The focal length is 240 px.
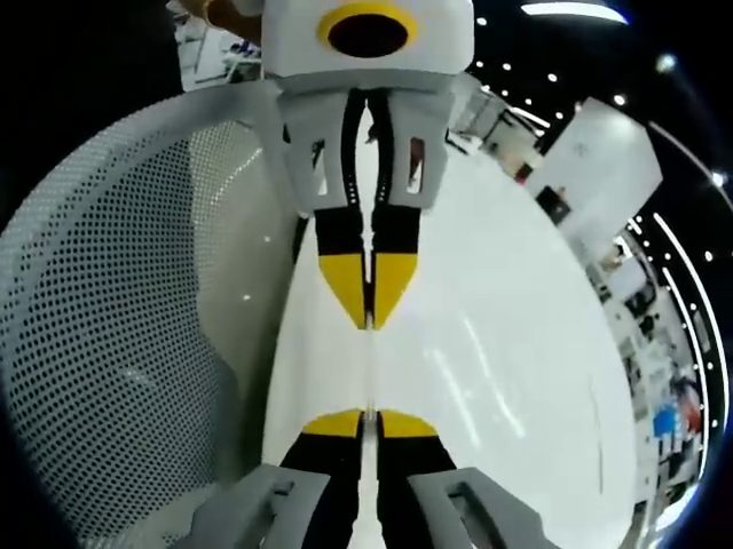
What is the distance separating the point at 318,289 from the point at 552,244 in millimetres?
750

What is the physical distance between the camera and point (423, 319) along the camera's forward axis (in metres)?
0.23

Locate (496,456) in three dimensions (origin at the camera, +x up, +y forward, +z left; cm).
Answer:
(-16.9, 17.3, -12.9)

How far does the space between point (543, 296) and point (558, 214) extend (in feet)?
6.48

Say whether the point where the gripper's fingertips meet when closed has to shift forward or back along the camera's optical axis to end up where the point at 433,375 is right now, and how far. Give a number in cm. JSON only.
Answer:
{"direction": "forward", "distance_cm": 7.4}

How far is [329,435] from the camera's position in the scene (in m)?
0.08

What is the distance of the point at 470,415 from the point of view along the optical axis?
19.1cm

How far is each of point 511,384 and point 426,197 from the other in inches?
9.27

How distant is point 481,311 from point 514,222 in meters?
0.38

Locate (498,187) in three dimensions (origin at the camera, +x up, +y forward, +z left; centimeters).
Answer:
(32.4, 64.5, -42.0)

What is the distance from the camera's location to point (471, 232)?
0.37m

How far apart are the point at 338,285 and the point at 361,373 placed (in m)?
0.08

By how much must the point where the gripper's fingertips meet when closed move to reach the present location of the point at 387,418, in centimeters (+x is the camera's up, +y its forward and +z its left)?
(0.0, -3.5, 0.3)

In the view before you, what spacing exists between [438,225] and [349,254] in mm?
242

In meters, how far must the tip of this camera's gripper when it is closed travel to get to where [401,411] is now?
0.06

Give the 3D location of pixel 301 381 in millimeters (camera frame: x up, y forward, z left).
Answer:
(-67, 160, 47)

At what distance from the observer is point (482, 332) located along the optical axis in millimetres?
254

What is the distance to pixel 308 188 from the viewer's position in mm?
121

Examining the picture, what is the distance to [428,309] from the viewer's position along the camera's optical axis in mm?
242

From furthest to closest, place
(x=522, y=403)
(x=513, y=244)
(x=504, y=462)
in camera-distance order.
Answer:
(x=513, y=244) > (x=522, y=403) > (x=504, y=462)

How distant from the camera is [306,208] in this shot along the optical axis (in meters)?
0.13

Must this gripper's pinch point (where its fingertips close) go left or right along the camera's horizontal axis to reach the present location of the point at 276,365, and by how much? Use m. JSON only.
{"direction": "left", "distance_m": 0.076}

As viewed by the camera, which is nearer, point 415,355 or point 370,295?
point 370,295

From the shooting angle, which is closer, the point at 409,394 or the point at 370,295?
the point at 370,295

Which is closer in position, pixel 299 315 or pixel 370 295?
pixel 370 295

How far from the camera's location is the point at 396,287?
0.473 feet

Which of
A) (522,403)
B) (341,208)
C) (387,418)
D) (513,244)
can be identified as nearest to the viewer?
(387,418)
